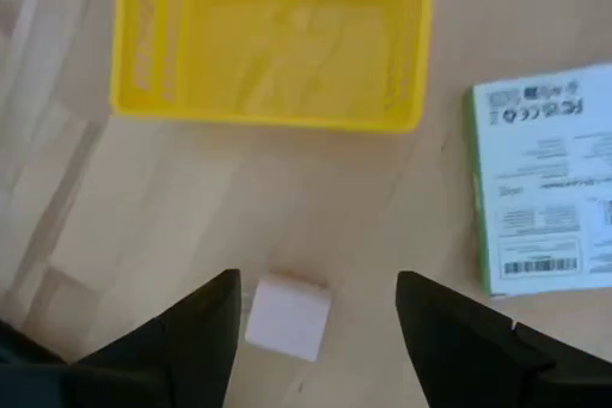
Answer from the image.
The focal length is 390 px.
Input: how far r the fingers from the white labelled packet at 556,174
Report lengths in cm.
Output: 17.9cm
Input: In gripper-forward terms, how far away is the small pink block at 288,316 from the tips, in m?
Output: 0.096m
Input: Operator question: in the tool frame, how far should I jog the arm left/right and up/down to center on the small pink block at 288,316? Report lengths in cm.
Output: Left: 0.1cm, down: 7.5cm
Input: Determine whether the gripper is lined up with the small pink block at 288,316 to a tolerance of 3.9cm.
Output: No
